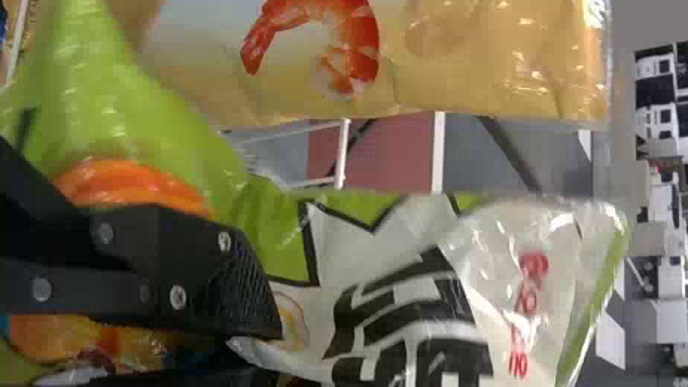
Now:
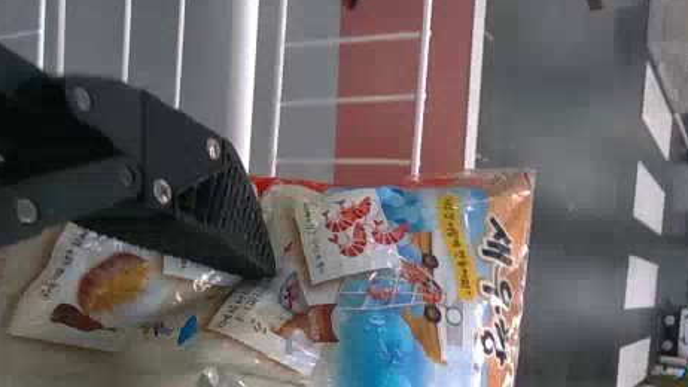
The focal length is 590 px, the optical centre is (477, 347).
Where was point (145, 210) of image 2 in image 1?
on the gripper
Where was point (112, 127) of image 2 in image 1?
on the gripper
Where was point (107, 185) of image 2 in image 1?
on the gripper
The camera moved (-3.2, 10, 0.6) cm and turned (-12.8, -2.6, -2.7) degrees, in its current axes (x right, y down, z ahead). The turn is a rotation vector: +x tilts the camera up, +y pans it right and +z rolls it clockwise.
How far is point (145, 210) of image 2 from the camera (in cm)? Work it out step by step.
Match in image 1: it moves with the camera, so can't triangulate
Depth ≈ 11.4 cm
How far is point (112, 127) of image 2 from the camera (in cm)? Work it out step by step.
Match in image 1: it moves with the camera, so can't triangulate
Depth ≈ 10.2 cm
